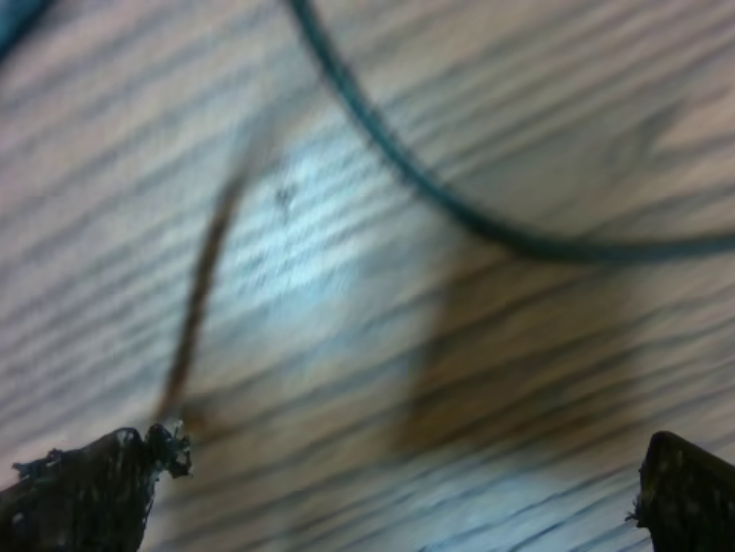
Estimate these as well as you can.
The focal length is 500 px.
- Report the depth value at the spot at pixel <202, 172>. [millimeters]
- Estimated at 111 millimeters.
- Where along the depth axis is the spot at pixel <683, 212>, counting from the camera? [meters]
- Roughly 0.104 meters.
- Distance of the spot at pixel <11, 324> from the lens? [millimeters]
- That's 117 millimeters.
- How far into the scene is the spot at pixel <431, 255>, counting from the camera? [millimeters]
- 109 millimeters.
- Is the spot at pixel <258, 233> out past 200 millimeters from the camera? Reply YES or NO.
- NO.
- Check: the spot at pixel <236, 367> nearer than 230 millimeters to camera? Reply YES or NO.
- YES.
